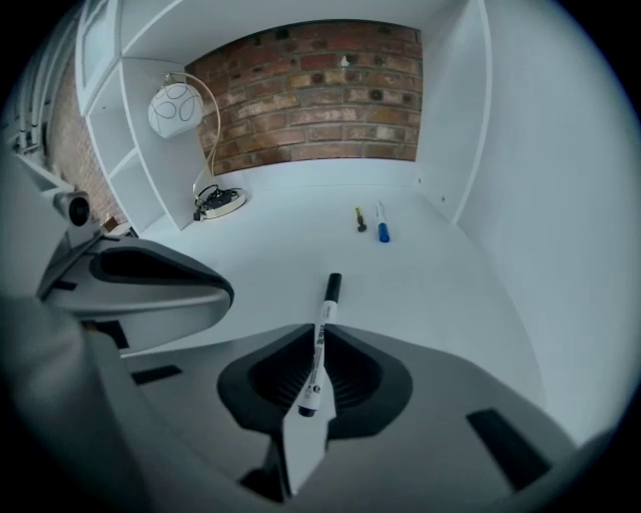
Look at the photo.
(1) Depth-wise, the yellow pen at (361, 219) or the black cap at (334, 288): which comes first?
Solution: the black cap
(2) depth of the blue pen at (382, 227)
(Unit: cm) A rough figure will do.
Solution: roughly 25 cm
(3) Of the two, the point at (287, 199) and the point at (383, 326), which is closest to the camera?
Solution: the point at (383, 326)
